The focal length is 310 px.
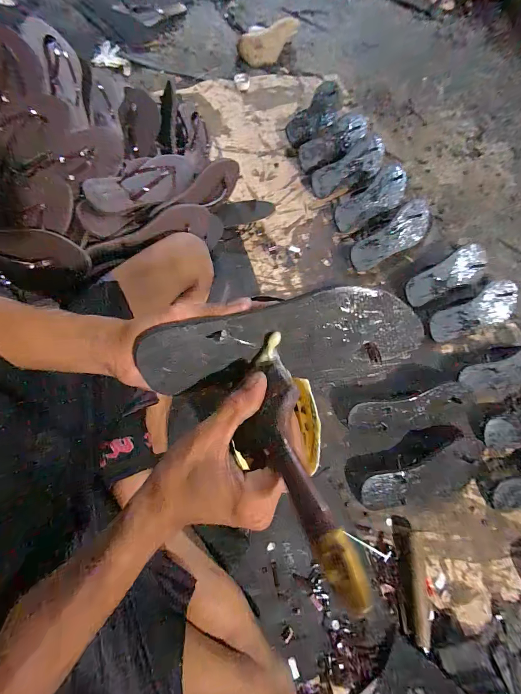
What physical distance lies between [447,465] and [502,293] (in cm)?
40.9

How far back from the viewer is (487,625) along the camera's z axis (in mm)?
488

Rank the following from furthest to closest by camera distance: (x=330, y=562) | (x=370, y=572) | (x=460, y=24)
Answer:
(x=460, y=24) → (x=370, y=572) → (x=330, y=562)

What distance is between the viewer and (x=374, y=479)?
0.540 meters

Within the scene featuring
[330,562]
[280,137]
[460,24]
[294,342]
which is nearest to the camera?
[330,562]

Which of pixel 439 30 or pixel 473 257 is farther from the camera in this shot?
pixel 439 30

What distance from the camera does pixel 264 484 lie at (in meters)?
0.222

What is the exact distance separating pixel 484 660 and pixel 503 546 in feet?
0.552

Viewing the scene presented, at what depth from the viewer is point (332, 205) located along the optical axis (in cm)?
78.8

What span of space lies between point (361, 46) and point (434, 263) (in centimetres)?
100.4

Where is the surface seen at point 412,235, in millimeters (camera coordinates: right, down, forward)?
(364, -265, 746)

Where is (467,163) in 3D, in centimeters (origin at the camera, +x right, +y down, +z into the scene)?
(59.0, -52.4, 89.3)

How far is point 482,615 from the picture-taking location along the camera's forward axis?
495 mm

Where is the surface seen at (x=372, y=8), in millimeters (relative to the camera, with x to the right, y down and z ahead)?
(411, -1243, 1147)

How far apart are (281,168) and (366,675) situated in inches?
39.45

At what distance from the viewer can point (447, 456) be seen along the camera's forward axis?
569 mm

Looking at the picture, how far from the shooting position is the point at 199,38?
949 millimetres

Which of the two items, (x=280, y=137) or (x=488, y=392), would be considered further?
(x=280, y=137)

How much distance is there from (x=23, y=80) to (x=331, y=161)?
2.251ft

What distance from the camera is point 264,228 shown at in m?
0.756

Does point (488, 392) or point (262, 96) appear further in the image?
point (262, 96)

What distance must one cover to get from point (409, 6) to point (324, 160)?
91.0 cm

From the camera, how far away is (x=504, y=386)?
62.2 centimetres
